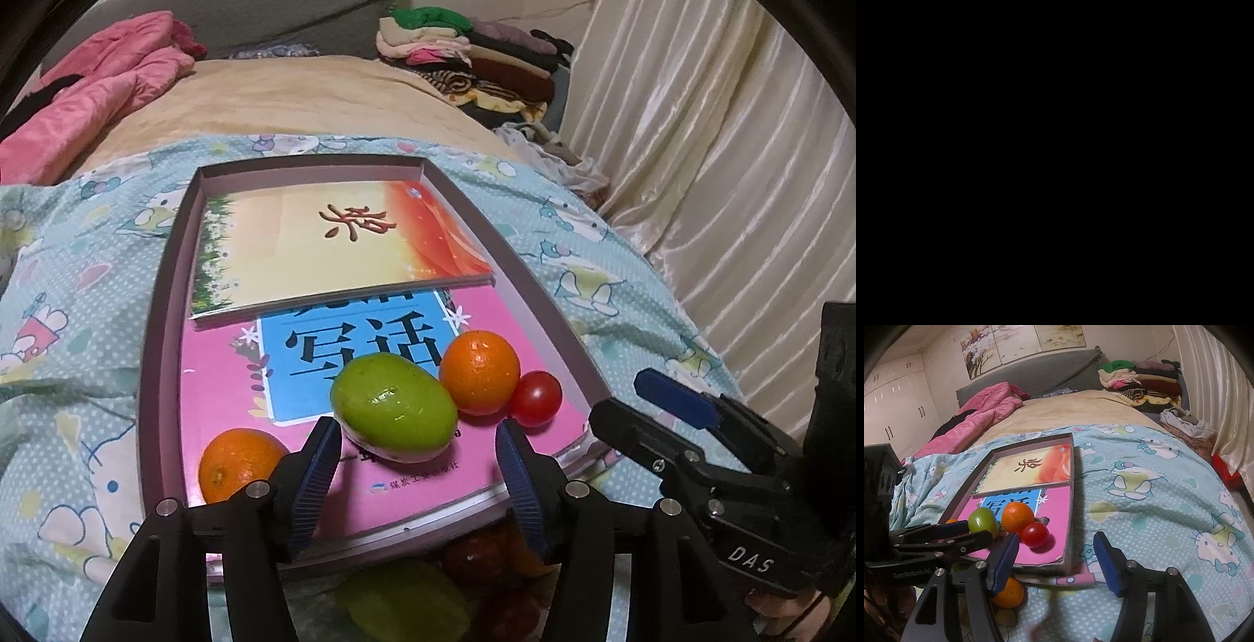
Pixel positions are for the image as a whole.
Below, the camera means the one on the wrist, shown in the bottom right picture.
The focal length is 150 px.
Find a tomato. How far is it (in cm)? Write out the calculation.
Location: (1034, 534)
Edge pixels: (1027, 526), (1043, 545)
Size in the image = √((1043 − 1027)² + (545 − 526)²) = 25 px
Real size ≈ 2.6 cm
Distance = focal length × real size / size in the image = 150 × 2.6 / 25 = 15.6 cm
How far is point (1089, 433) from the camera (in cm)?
37.2
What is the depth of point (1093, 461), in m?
0.270
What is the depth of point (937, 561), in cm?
7.3
